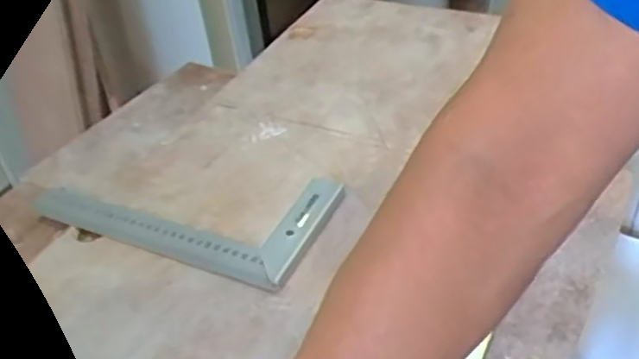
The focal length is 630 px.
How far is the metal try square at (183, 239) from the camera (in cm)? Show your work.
Edges: (36, 210), (343, 198)
Physical span ~ 30.8 cm
Span in pixels = sqrt((343 - 36)**2 + (210 - 198)**2) = 307 px
Depth = focal length * physical span / span in pixels = 630 * 30.8 / 307 = 63.2 cm
